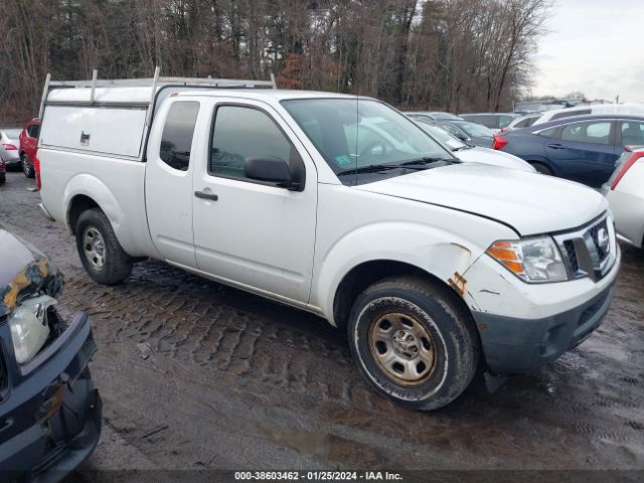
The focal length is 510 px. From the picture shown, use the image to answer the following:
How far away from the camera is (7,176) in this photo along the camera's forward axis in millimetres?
14344

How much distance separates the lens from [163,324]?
4.36m

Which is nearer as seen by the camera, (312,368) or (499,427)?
(499,427)

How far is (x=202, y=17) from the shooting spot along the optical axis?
29406mm

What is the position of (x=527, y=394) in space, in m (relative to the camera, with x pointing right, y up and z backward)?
(1.32, -0.99, -3.28)

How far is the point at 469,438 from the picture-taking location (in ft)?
9.46

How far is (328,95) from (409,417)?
2.58m

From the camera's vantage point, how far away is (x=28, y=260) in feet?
7.63

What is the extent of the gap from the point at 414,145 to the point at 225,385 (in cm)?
232

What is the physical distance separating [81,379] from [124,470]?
64 centimetres

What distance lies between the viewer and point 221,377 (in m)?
3.51

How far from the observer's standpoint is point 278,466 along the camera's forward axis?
2.68 meters

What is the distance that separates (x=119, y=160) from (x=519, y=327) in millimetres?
3698

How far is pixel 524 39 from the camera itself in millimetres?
39531

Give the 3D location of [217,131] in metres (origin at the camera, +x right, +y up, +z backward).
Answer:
(-0.81, 0.86, -3.96)

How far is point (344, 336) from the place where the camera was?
4129mm

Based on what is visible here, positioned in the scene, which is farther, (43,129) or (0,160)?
(0,160)

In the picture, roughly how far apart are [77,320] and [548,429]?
2633 mm

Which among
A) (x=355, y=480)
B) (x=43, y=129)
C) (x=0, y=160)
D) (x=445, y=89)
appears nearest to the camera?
(x=355, y=480)

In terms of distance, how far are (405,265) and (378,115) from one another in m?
1.75

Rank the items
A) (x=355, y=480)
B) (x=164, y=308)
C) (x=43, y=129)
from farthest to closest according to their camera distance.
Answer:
(x=43, y=129) → (x=164, y=308) → (x=355, y=480)

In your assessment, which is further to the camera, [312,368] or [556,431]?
[312,368]

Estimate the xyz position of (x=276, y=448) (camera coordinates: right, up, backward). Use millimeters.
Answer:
(-253, -1143, -2818)
